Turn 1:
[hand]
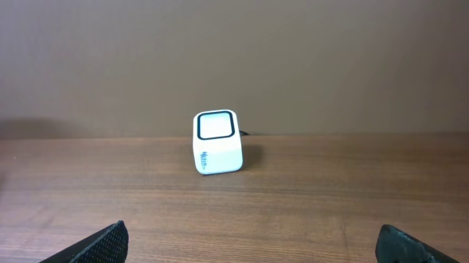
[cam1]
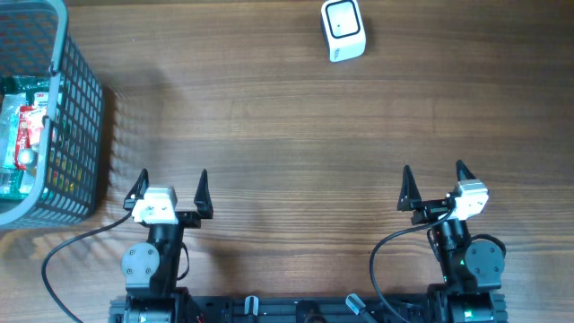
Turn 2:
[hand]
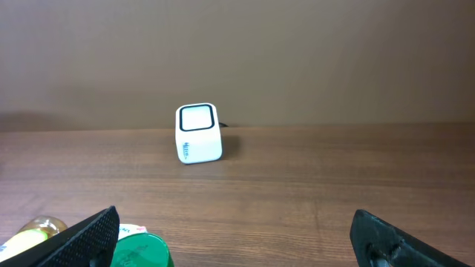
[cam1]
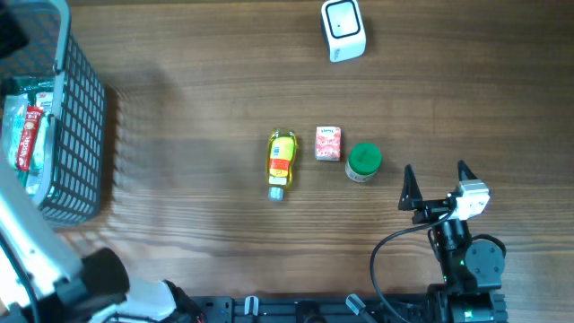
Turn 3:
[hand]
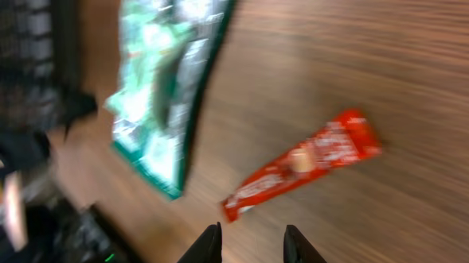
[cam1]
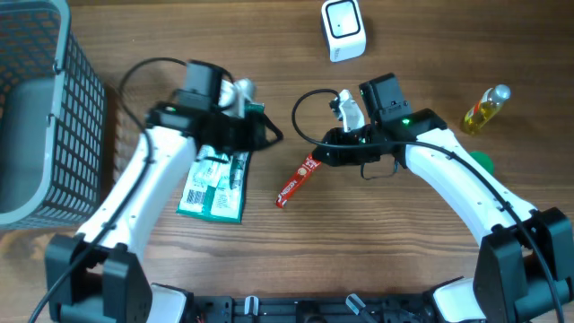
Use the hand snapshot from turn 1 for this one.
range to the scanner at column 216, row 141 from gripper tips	39.6 centimetres
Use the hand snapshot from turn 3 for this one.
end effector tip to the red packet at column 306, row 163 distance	10.6 centimetres
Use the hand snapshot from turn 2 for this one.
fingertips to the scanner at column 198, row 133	39.5 centimetres
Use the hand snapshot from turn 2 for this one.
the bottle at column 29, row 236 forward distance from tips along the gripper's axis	13.8 centimetres
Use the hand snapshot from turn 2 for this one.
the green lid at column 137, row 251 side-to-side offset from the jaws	8.1 centimetres left
